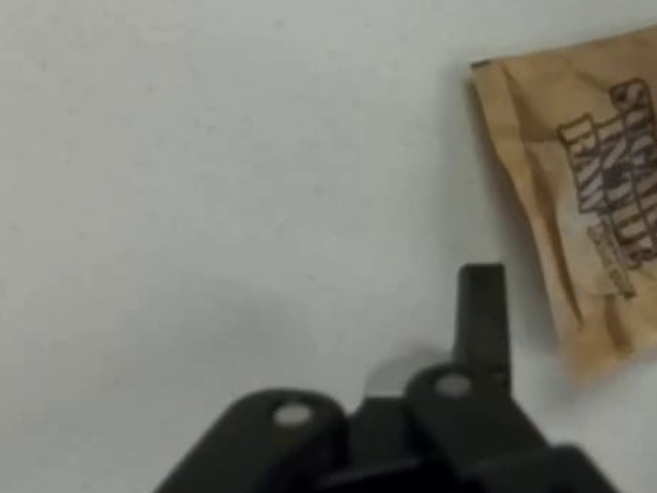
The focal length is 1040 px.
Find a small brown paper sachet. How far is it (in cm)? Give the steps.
Pixel: (626, 194)
Opposite edges: (583, 41), (652, 348)
Size in the image = sqrt((652 - 583)**2 + (348 - 41)**2) = 315 px
Real size ~ 6.2 cm
Distance from the camera = focal length * real size / size in the image = 1040 * 6.2 / 315 = 20.5 cm
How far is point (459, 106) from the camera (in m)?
0.19
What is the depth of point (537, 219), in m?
0.19
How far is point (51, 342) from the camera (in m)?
0.17
